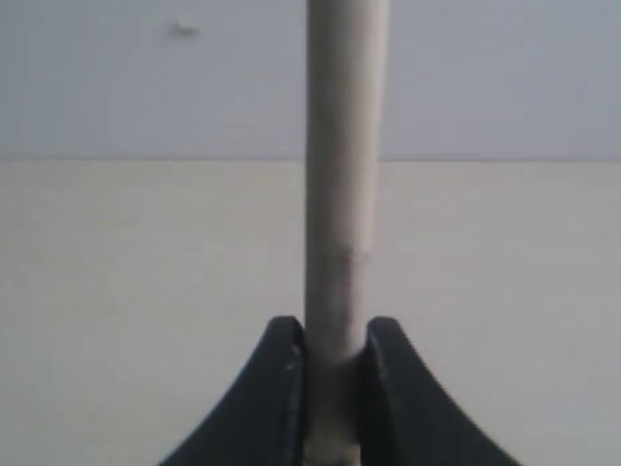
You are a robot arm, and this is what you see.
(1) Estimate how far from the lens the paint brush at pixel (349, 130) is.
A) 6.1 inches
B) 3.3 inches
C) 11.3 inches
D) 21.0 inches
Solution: B) 3.3 inches
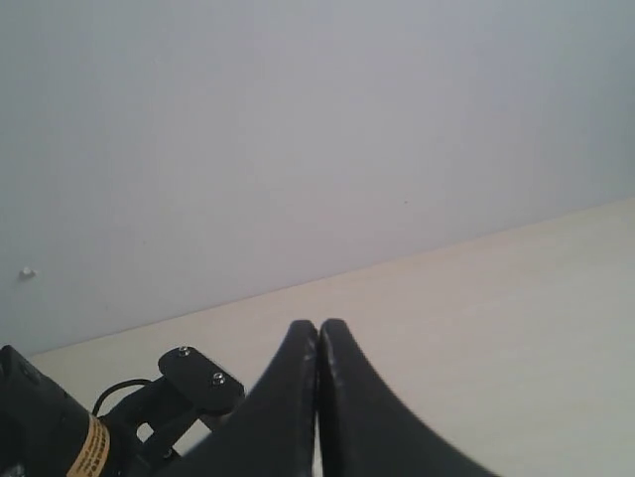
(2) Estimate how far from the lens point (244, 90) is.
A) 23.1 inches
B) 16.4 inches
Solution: A) 23.1 inches
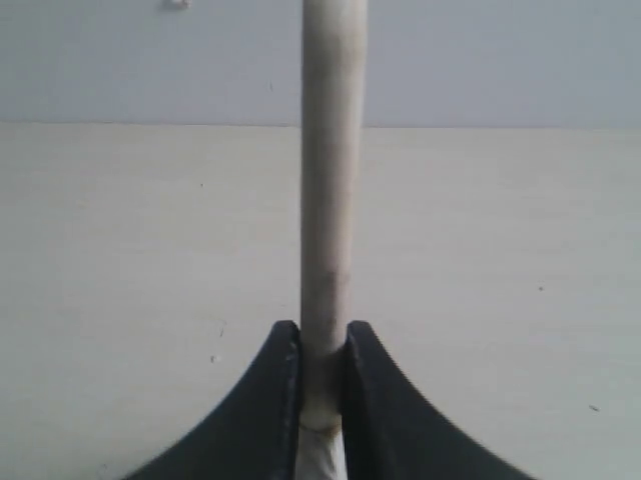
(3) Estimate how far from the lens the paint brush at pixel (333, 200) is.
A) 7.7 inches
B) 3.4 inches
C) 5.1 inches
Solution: B) 3.4 inches
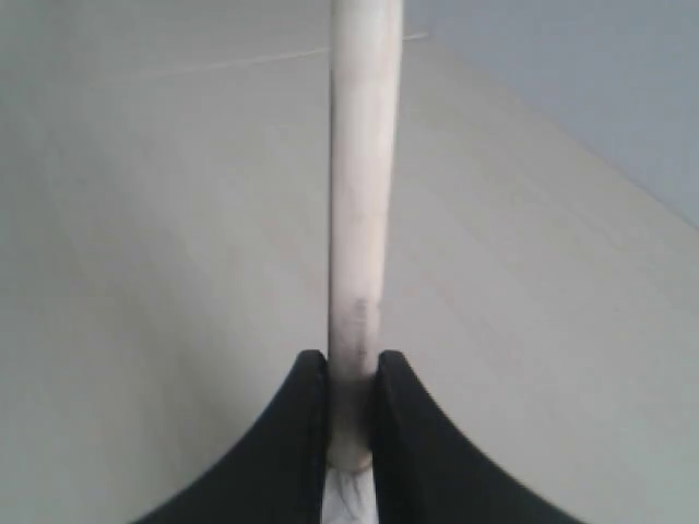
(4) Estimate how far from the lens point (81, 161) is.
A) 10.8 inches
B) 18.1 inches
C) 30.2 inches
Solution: B) 18.1 inches
